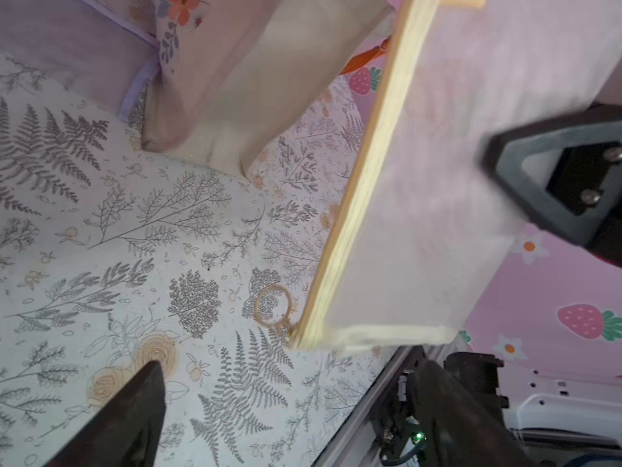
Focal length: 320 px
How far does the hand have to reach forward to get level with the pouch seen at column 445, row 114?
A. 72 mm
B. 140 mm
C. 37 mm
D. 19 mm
A
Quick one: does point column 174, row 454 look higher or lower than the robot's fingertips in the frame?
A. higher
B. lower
B
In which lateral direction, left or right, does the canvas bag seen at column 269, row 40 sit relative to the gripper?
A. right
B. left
B
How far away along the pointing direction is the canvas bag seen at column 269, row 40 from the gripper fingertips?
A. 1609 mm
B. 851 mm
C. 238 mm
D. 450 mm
C
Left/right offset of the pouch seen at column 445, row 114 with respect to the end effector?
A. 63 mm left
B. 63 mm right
B
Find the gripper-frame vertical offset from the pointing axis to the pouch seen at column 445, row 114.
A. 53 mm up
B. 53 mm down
A
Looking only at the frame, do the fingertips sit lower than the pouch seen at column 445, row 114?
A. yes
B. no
A
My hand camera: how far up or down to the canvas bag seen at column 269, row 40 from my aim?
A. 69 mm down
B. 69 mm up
B
